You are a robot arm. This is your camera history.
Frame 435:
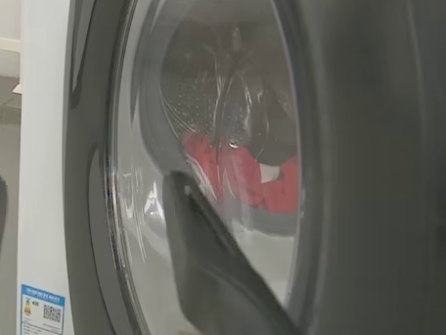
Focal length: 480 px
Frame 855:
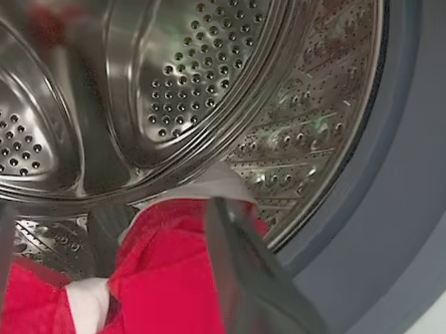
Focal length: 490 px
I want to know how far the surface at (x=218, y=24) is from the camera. 50.0 cm
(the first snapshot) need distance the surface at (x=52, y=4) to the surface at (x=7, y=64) 117.2 cm
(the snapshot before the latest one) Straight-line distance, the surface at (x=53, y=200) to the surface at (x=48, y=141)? 7.7 cm
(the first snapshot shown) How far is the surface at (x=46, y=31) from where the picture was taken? 47.3 cm
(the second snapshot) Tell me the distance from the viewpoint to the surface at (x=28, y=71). 45.8 cm
